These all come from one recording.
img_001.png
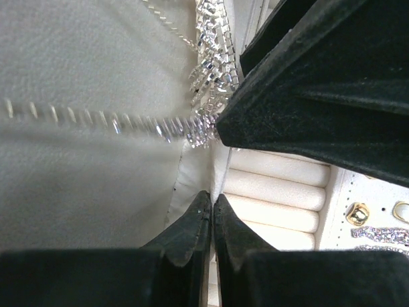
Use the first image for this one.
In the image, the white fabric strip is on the right.
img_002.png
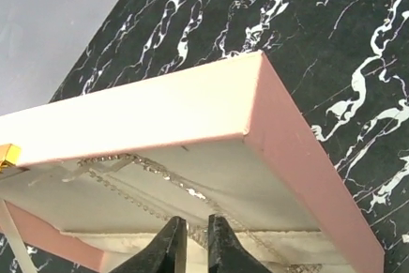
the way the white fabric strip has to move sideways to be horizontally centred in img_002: right.
